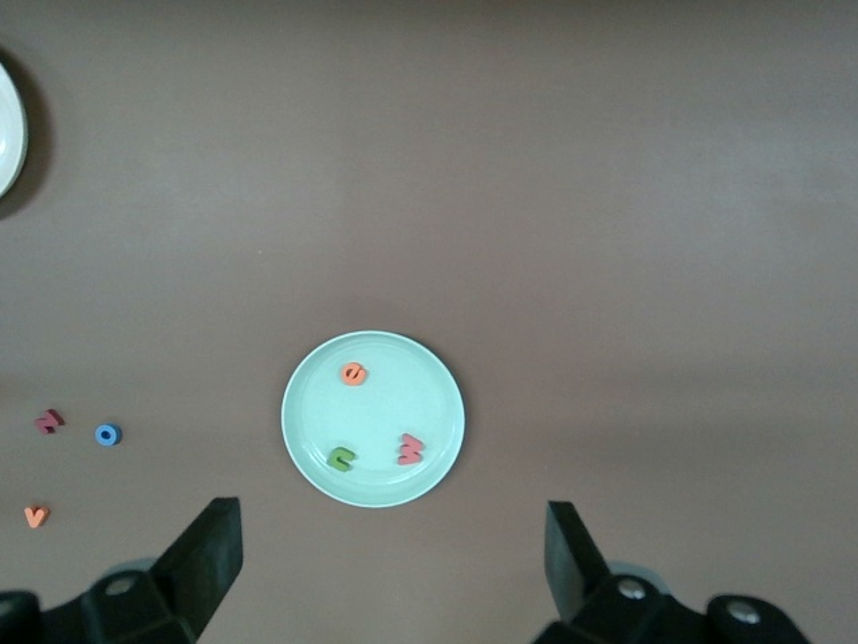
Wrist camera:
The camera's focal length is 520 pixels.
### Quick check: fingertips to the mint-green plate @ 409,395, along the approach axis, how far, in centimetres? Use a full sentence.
The axial distance from the jaws to the mint-green plate @ 409,395 is 40.7 cm.

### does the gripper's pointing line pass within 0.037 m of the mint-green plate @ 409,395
no

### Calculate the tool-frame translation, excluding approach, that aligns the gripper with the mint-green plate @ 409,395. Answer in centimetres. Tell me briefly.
It's 1.1 cm left and 6.6 cm down.

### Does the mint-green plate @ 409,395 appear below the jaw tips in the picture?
No.

